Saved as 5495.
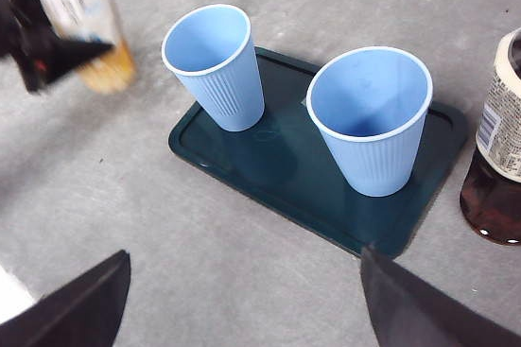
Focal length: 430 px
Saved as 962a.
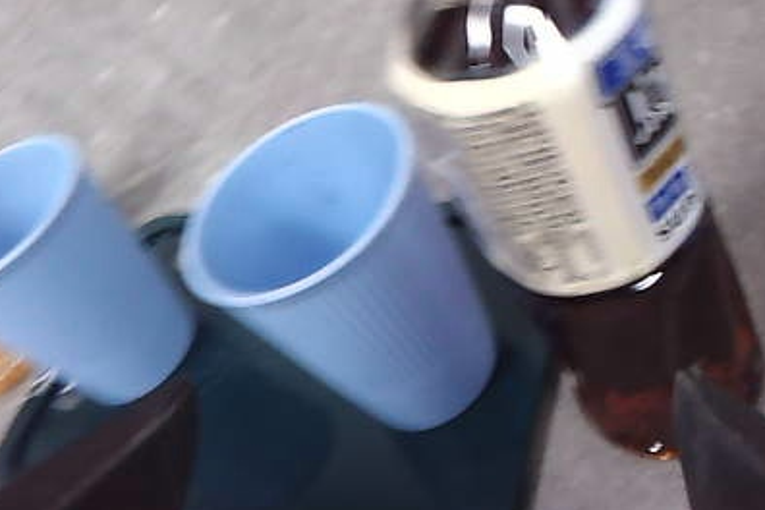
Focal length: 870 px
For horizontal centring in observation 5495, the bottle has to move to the left.
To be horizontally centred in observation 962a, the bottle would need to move left.
